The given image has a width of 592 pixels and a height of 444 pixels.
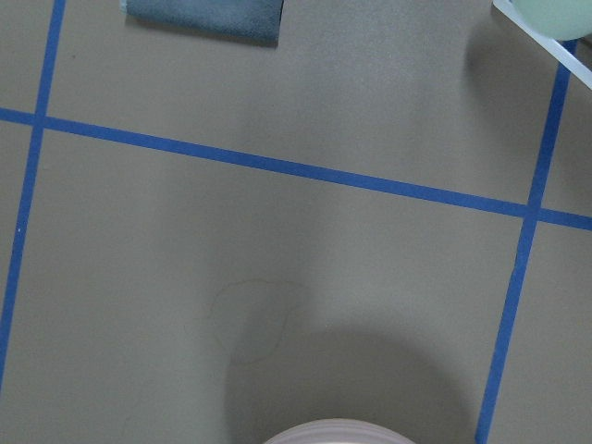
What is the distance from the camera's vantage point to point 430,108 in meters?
0.32

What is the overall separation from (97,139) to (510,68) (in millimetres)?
325

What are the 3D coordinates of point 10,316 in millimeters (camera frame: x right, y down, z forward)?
(-243, 81, 361)

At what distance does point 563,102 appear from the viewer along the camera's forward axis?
0.32m

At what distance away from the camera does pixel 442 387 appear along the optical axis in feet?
1.09

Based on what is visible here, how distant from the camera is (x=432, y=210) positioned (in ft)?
1.07

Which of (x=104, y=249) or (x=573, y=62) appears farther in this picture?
(x=104, y=249)

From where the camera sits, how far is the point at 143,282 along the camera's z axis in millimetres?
349

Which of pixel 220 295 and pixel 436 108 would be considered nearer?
pixel 436 108

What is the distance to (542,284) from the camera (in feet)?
1.06

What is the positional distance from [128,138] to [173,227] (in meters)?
0.08

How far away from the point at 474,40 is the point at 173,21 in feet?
0.75

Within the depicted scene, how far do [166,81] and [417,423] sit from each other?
0.33m

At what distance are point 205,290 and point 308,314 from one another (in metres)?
0.09

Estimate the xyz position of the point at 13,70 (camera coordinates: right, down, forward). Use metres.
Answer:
(-0.235, -0.124, 0.352)

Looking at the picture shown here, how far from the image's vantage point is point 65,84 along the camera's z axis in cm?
34.9

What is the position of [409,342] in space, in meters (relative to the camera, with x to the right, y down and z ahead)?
(0.087, 0.095, 0.332)

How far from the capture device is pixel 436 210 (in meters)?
0.33

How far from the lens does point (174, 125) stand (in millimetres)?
342

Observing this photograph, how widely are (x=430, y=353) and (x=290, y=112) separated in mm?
217

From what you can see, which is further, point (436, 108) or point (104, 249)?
point (104, 249)
